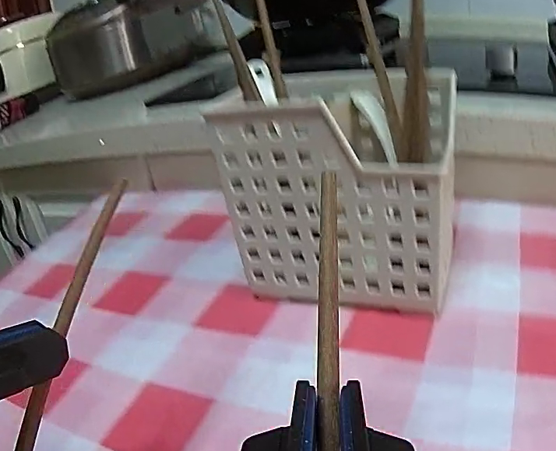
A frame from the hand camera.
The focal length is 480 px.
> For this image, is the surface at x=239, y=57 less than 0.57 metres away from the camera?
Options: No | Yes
Yes
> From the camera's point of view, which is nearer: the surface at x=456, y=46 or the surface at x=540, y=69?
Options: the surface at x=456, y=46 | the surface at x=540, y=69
the surface at x=540, y=69
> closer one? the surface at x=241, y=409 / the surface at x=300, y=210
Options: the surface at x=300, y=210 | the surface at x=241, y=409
the surface at x=241, y=409
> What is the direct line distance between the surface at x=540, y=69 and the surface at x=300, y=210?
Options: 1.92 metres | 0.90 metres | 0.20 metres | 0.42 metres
0.42 metres
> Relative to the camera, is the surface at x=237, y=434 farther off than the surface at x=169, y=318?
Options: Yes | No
No
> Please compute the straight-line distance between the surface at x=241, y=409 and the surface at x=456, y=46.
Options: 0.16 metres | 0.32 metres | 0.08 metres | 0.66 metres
0.66 metres
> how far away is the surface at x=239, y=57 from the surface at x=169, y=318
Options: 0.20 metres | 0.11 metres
0.20 metres
